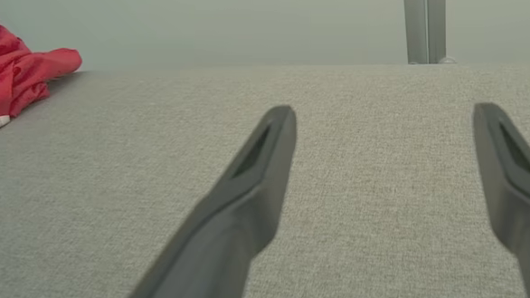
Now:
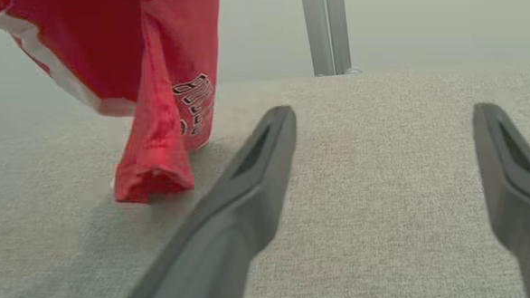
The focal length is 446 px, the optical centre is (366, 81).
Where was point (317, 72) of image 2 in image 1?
[410, 59]
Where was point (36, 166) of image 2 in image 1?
[161, 130]
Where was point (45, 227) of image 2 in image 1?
[174, 190]
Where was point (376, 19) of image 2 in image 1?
[478, 9]
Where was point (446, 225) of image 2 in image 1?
out of view
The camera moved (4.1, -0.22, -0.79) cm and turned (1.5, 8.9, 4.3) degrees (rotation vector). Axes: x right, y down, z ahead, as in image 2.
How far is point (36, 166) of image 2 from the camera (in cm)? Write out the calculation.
Match in image 1: (161, 130)
Lens distortion: too large to triangulate
Estimated depth ≈ 36.7 cm
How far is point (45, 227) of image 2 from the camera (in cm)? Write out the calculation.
Match in image 1: (174, 190)
Lens distortion: too large to triangulate
Estimated depth ≈ 29.8 cm
